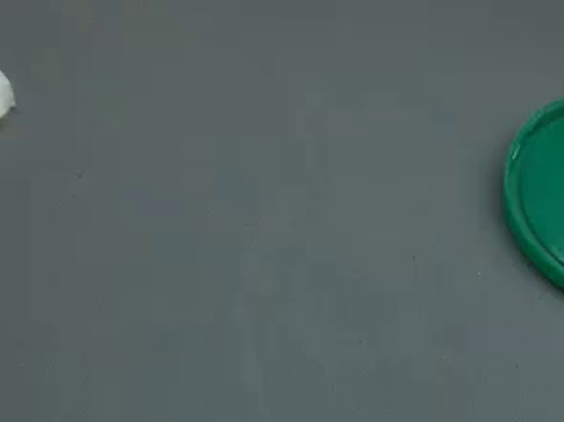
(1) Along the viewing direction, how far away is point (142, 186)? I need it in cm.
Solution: 35.2 centimetres
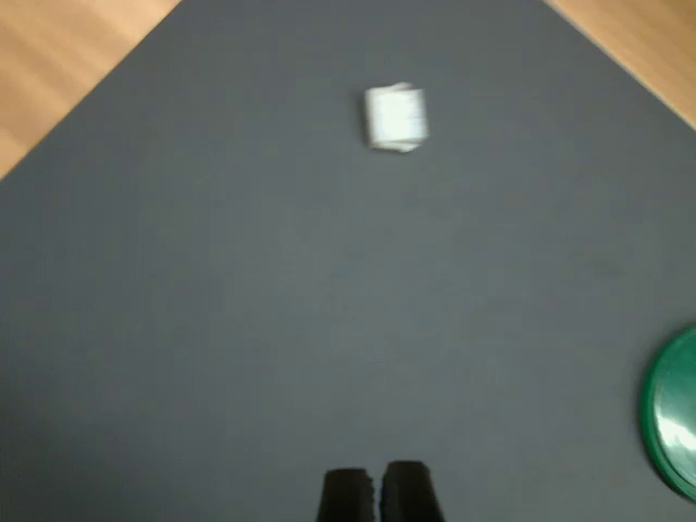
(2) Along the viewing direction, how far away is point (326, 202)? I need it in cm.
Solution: 30.0 centimetres
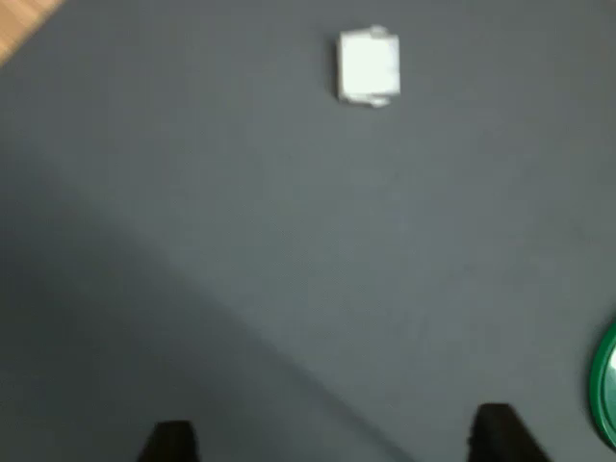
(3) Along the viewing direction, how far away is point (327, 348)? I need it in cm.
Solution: 25.4 centimetres
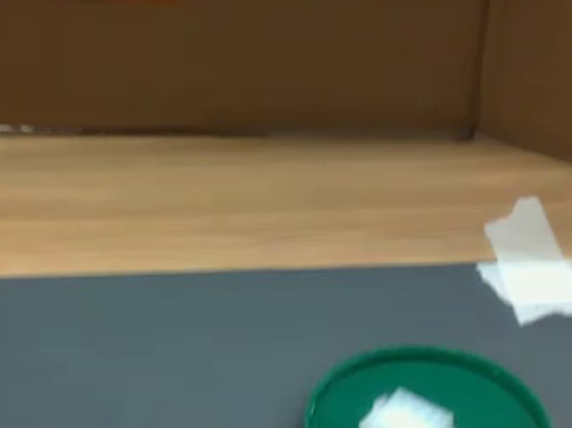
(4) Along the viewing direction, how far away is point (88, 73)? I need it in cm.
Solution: 59.7 centimetres
